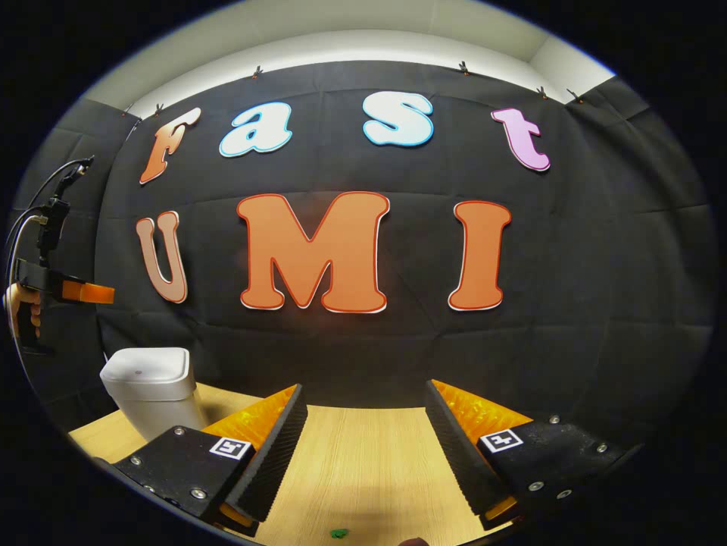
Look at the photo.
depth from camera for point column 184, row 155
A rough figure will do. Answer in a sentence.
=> Along the camera's viewing axis, point column 184, row 155 is 54 cm out.
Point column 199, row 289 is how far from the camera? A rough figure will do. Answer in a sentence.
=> The distance from the camera to point column 199, row 289 is 59 cm.
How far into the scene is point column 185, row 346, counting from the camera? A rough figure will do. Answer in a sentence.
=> The photo places point column 185, row 346 at a depth of 64 cm.
